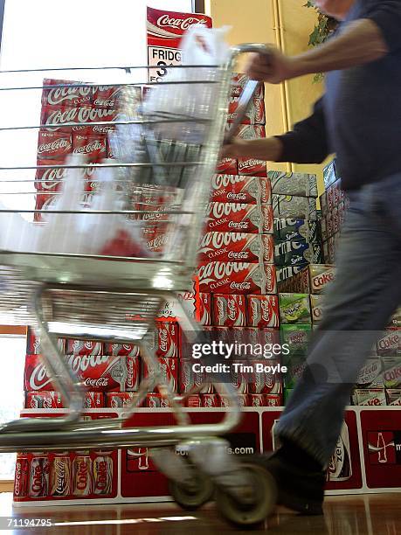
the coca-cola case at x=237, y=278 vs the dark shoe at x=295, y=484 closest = The dark shoe.
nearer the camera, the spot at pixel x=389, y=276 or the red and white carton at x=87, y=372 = The spot at pixel x=389, y=276.
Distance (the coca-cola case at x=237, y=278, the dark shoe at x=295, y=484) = 1.3 metres.
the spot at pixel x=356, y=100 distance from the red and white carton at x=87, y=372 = 1.5 metres.
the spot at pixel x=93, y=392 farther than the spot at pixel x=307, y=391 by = 0.8 metres.
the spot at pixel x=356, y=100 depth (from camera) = 2.5 metres.
